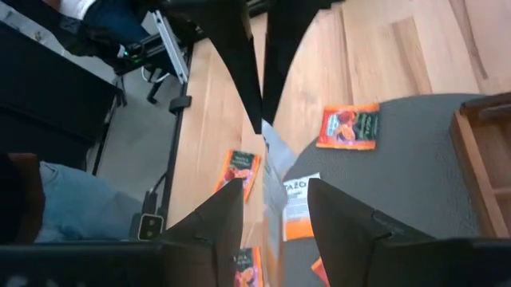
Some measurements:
Query: Report the distance the wooden tray located at (481, 119) lies ahead of the fingertips along the gripper's heading. Roughly is fine. Reply in plain English.
Result: Approximately 0.16 m.
Query: What direction, left or right, puts the gripper in line with the wooden tray located at (481, 119)? Reply in plain English.
Result: Right.
